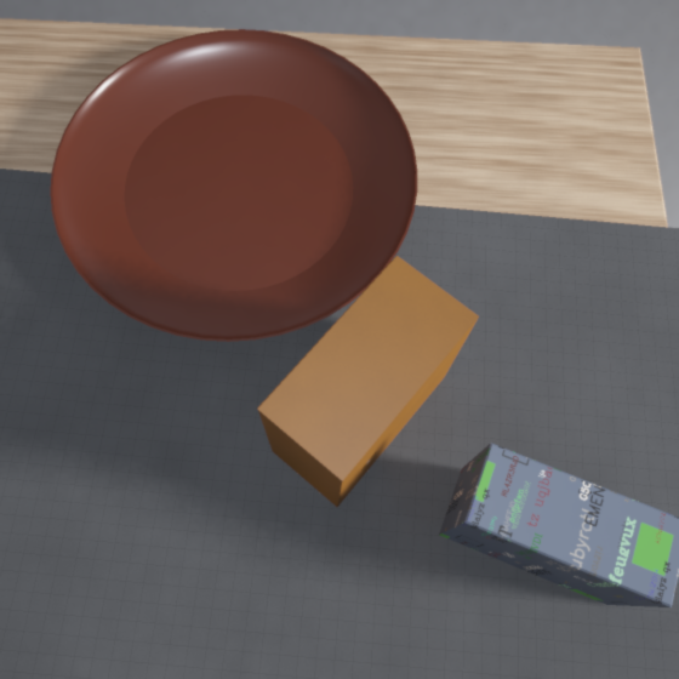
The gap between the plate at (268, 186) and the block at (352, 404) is 1.6 cm.
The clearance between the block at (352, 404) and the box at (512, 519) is 3.6 cm.
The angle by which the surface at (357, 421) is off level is 0 deg.
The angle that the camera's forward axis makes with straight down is 21 deg.
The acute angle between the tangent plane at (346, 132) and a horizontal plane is 17 deg.
